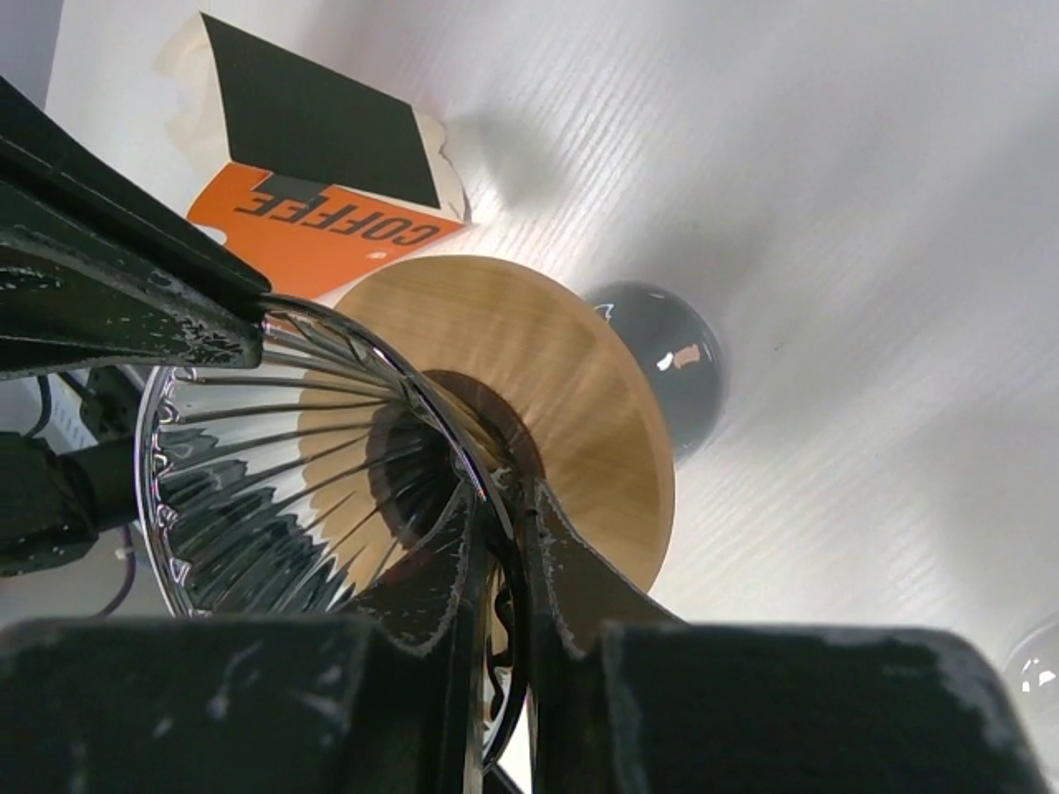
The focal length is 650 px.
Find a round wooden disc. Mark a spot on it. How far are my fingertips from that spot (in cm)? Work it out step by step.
Where the fingertips would meet: at (513, 490), depth ≈ 14.9 cm
Round wooden disc: at (490, 321), depth ≈ 16.6 cm
Ahead = object depth − fingertip depth = 16.6 − 14.9 = 1.7 cm
Right of the fingertips ≈ -0.6 cm
Down from the fingertips ≈ -4.1 cm
Straight-line distance = √(ahead² + right² + down²) = √(1.7² + (-0.6)² + (-4.1)²) = 4.5 cm
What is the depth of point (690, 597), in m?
0.307
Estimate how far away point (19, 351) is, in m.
0.121
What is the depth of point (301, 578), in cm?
17.7
